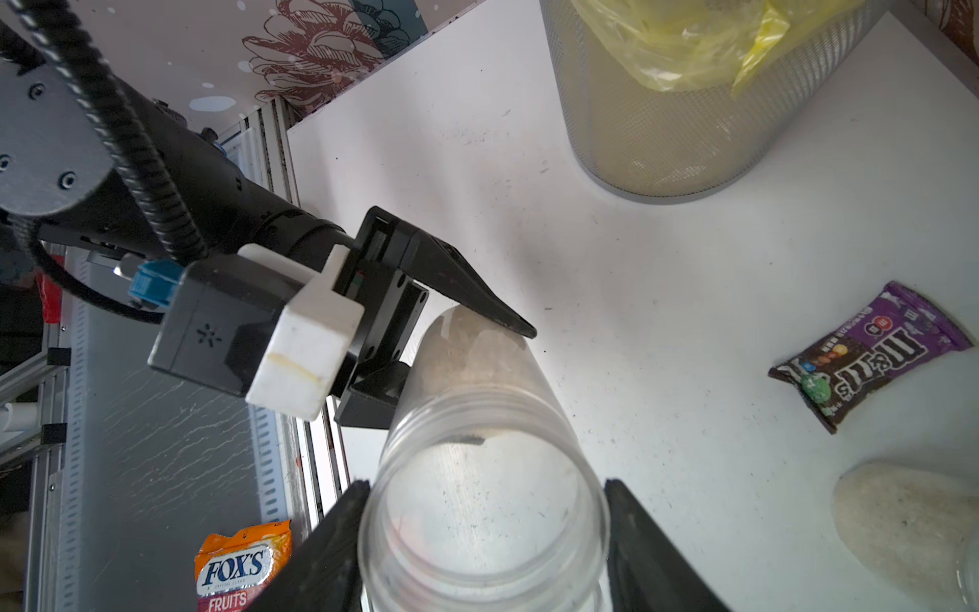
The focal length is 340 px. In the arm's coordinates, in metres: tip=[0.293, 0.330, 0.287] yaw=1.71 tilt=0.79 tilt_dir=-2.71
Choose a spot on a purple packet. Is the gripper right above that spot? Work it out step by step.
Purple packet: at (882, 360)
Where the gripper would land: (563, 433)
Gap right in the image ≈ 0.251 m
Gap up in the image ≈ 0.058 m
Image right, in the arm's axes = (cos(yaw), sin(yaw)) = (cos(1.71), sin(1.71)) = (-0.139, 0.990)
Image up, in the arm's axes = (-sin(yaw), cos(yaw)) = (-0.990, -0.139)
Move = gap right × image right + gap up × image up = 0.251 × (-0.139, 0.990) + 0.058 × (-0.990, -0.139) = (-0.092, 0.240) m
Goal = tip + move = (0.293, 0.330) + (-0.092, 0.240) = (0.201, 0.570) m
Distance to move = √((-0.092)² + 0.240²) = 0.257 m
Lined up (within 0.02 m)? 0.257 ≥ 0.02, so no
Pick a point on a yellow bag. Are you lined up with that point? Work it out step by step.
Yellow bag: at (685, 45)
Where the gripper would land: (563, 433)
Gap right in the image ≈ 0.087 m
Gap up in the image ≈ 0.189 m
Image right, in the arm's axes = (cos(yaw), sin(yaw)) = (cos(1.71), sin(1.71)) = (-0.139, 0.990)
Image up, in the arm's axes = (-sin(yaw), cos(yaw)) = (-0.990, -0.139)
Move = gap right × image right + gap up × image up = 0.087 × (-0.139, 0.990) + 0.189 × (-0.990, -0.139) = (-0.199, 0.060) m
Goal = tip + move = (0.293, 0.330) + (-0.199, 0.060) = (0.094, 0.390) m
Distance to move = √((-0.199)² + 0.060²) = 0.208 m
Lined up (within 0.02 m)? 0.208 ≥ 0.02, so no
